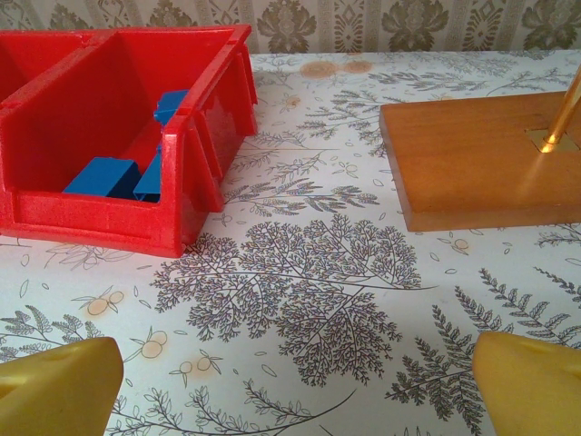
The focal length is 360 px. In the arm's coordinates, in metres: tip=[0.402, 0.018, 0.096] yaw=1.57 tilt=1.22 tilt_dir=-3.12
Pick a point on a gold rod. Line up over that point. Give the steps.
Gold rod: at (563, 113)
Going straight down, the gripper lands at: (313, 433)
Error right in the image: about 0.170 m
Error up in the image: about 0.159 m
Image right, in the arm's axes = (cos(yaw), sin(yaw)) = (cos(1.57), sin(1.57)) = (0.001, 1.000)
Image up, in the arm's axes = (-sin(yaw), cos(yaw)) = (-1.000, 0.001)
Move = error right * image right + error up * image up = 0.170 * (0.001, 1.000) + 0.159 * (-1.000, 0.001) = (-0.159, 0.170) m
Target = tip + move = (0.402, 0.018) + (-0.159, 0.170) = (0.243, 0.188) m
Length of the move = sqrt((-0.159)^2 + 0.170^2) = 0.233 m
Lined up already (within 0.02 m)? 0.233 >= 0.02, so no
